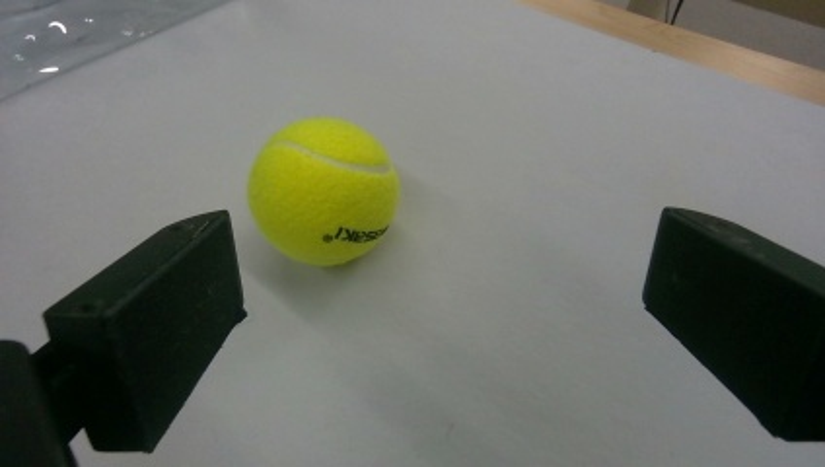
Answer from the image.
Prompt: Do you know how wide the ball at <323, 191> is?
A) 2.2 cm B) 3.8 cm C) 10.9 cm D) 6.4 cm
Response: D)

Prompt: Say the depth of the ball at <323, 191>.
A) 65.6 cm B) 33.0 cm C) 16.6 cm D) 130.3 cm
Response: C)

